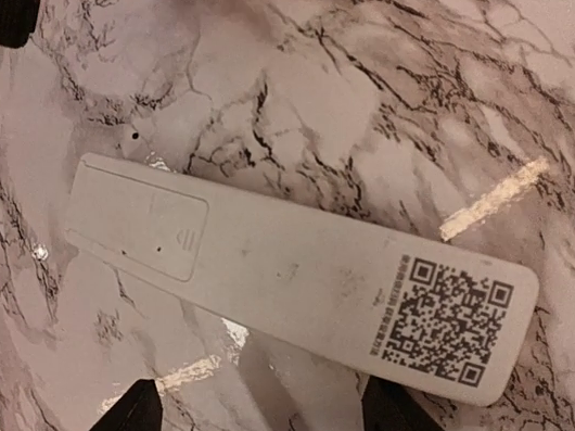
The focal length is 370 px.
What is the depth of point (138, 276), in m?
0.110
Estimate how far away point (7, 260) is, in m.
0.177
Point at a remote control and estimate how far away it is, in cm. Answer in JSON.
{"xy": [429, 316], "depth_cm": 7.7}
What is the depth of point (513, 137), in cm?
9.0
